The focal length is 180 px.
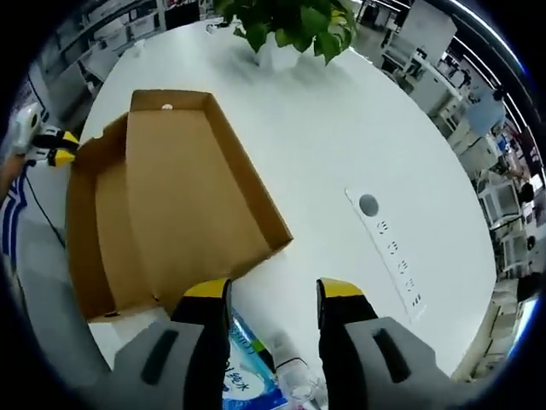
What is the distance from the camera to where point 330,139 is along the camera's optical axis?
0.323m

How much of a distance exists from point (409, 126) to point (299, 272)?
51.8 cm

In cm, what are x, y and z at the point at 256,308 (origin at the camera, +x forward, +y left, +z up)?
(20.7, 2.3, -14.1)

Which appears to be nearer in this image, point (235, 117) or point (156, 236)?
point (156, 236)

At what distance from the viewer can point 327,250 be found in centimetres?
24.4

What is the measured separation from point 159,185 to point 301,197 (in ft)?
0.655

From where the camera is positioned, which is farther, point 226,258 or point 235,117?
point 235,117

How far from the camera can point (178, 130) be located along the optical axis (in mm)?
243

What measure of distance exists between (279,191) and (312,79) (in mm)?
363

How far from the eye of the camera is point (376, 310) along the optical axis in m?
0.213

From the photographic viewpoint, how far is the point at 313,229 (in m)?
0.254

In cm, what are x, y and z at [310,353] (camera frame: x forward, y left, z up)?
(18.5, -5.2, -21.5)

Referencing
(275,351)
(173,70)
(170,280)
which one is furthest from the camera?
(173,70)

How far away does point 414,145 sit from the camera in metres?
0.362

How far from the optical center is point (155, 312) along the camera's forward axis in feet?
0.602

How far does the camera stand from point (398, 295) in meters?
0.222

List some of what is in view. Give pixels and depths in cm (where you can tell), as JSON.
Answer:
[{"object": "clear bottle", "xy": [294, 380]}, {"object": "box", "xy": [171, 205], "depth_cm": 18.1}, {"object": "wipes pack", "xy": [252, 376]}]

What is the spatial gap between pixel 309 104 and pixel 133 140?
1.157 ft
